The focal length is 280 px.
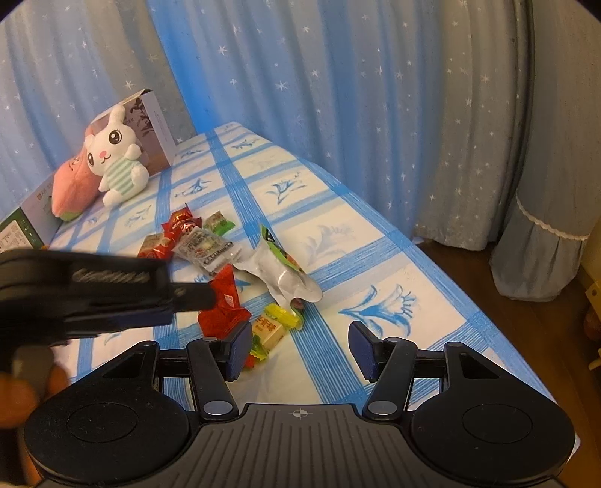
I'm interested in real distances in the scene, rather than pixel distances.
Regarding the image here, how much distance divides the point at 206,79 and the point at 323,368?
30.67 inches

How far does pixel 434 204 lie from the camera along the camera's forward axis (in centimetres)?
106.9

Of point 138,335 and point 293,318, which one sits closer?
point 293,318

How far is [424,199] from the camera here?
105.5 centimetres

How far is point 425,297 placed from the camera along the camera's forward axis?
0.662 feet

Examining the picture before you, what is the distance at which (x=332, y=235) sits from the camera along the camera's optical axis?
276mm

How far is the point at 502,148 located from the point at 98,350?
1.211 m

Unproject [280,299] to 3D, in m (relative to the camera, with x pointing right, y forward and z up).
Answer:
(-0.015, 0.217, -0.031)

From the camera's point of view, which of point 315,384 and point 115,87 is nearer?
point 315,384

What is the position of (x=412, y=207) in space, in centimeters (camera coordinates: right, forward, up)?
(45.2, 105.2, 20.9)

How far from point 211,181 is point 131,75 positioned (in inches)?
18.31

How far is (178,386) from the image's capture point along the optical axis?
17.2cm

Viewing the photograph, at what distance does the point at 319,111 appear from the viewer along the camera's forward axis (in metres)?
0.695

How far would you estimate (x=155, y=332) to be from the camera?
23.6cm

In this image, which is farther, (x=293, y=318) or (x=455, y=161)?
(x=455, y=161)

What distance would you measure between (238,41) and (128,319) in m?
0.727

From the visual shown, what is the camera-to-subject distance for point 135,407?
5.1 cm
